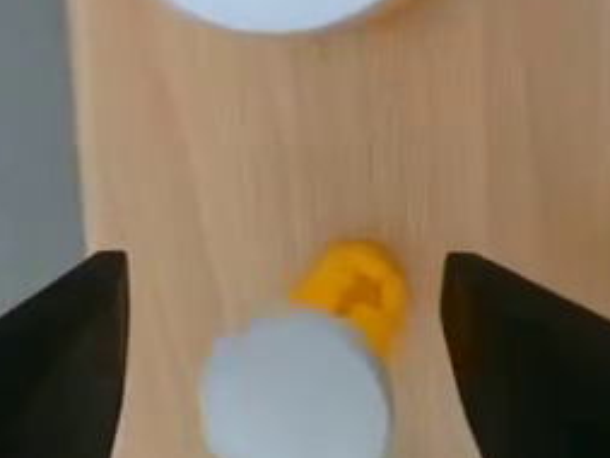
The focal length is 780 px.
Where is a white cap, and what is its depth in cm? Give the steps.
Pixel: (295, 391)
Endpoints: (203, 410), (389, 410)
Span in the image = 389 − 203 = 186 px
Real span ≈ 2.4 cm
Distance = focal length × real span / span in the image = 780 × 2.4 / 186 = 10.1 cm
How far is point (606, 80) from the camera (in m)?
0.139
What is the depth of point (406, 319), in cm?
15.3
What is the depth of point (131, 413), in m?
0.174
